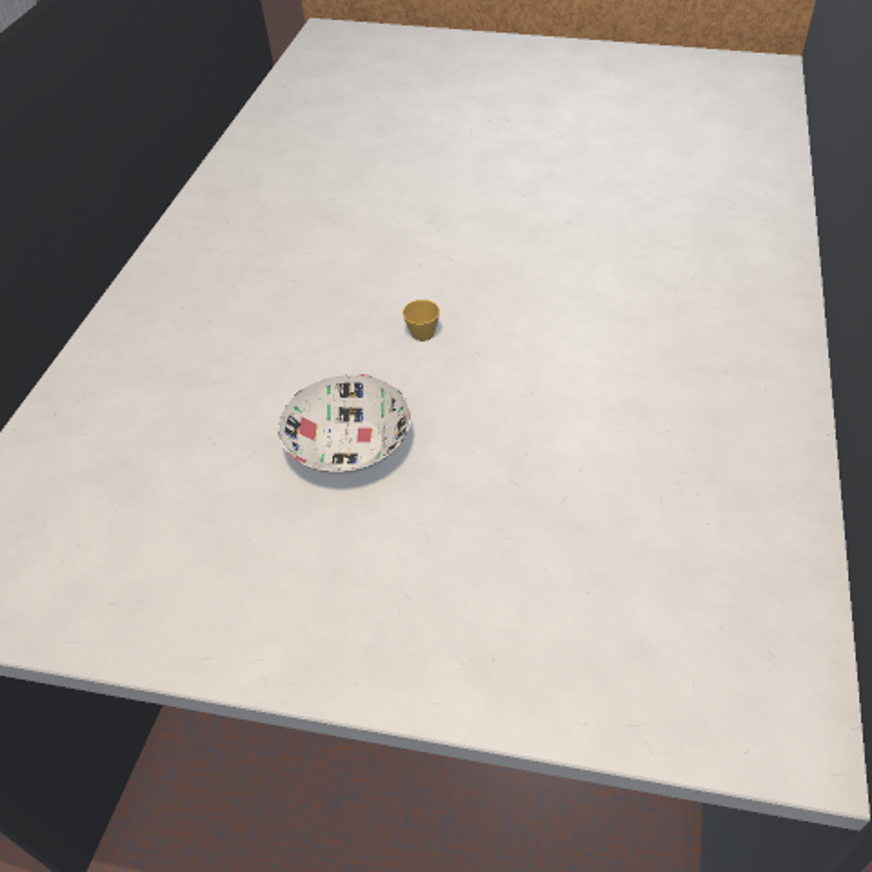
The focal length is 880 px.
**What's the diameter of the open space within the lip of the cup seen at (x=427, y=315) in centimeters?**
4

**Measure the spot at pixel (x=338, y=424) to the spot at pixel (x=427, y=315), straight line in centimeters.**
20

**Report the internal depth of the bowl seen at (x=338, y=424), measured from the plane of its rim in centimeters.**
4

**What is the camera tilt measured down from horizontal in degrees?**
48

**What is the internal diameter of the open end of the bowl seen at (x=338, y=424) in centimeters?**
14

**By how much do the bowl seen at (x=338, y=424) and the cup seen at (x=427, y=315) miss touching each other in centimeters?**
10

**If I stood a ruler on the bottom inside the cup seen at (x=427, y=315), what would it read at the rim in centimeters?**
3

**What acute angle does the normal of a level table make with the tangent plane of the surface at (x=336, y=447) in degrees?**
90

